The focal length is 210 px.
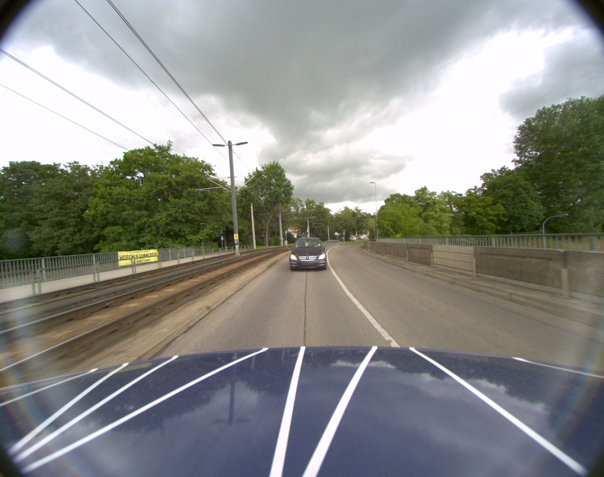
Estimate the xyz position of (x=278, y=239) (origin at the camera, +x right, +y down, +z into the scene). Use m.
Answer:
(-5.68, -0.35, 48.94)

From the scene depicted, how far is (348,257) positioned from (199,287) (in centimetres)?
979

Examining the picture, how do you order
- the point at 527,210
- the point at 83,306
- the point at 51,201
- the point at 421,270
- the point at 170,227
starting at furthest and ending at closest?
the point at 527,210 → the point at 51,201 → the point at 170,227 → the point at 421,270 → the point at 83,306

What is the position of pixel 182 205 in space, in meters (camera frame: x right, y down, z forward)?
(-13.72, -4.06, 24.12)

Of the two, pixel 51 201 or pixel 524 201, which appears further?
pixel 524 201

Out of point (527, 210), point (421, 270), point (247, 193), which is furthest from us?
point (527, 210)

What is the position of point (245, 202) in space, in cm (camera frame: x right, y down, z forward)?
(-1076, -711, 3920)

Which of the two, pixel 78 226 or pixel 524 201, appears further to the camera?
pixel 524 201

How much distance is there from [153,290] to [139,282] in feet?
8.25

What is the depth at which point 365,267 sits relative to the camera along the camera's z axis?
10.1 m

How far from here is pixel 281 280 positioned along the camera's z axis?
845cm

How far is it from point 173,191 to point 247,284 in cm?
2287

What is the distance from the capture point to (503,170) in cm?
5990

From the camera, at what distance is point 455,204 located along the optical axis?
53248 millimetres

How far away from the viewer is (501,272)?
208 inches

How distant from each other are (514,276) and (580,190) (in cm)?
7506

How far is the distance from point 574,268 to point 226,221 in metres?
33.0

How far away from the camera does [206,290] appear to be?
6.52 m

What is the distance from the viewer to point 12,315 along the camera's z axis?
547 cm

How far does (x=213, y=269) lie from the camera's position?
35.4 feet

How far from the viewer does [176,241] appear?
81.0ft

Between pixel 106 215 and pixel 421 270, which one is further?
pixel 106 215

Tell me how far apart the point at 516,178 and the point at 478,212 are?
1255cm
